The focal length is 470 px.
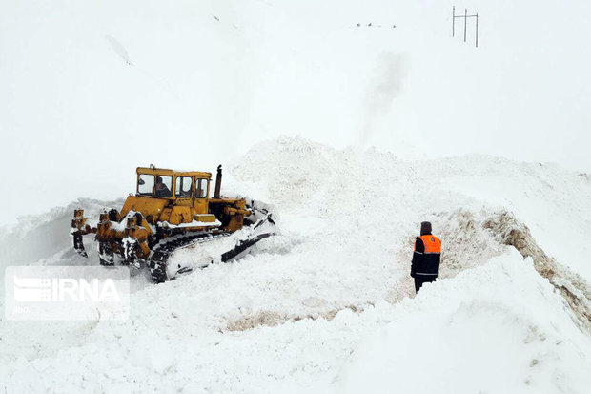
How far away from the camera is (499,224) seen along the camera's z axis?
10.6 m

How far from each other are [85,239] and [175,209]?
3.30m

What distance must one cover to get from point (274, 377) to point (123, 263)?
5.98 meters

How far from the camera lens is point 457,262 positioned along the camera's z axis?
1005cm

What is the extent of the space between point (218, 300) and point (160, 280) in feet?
5.57

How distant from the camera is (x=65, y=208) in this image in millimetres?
11812

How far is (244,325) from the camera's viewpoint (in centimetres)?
755

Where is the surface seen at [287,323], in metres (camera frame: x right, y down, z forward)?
(-0.11, 1.73, 6.37)

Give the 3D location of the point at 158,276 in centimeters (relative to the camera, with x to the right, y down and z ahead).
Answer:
(-264, 153, 902)

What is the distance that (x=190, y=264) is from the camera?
948 centimetres

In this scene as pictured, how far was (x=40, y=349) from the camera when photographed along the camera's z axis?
6617 mm

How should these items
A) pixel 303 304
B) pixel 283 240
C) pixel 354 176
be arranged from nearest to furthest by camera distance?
pixel 303 304, pixel 283 240, pixel 354 176

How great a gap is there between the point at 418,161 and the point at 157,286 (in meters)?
15.3

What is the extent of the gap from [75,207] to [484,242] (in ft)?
32.9

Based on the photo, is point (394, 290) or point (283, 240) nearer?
point (394, 290)

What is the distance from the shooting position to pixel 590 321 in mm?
7973

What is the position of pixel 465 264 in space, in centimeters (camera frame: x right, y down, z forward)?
(359, 143, 986)

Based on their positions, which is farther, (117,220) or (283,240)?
(283,240)

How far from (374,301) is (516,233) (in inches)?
141

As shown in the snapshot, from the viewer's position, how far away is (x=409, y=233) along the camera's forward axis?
39.7ft

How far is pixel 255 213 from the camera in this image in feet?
42.5

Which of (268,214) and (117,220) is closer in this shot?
(117,220)

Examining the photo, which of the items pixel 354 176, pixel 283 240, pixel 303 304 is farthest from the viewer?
pixel 354 176
